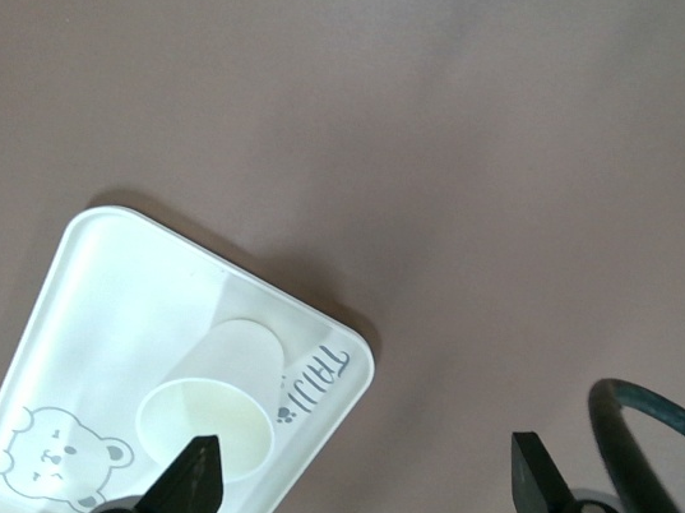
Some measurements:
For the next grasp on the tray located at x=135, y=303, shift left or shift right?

Left, no doubt.

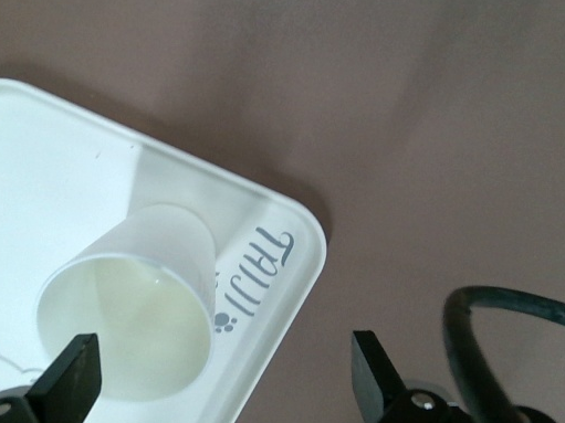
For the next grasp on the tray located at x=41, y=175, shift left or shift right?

Left, no doubt.

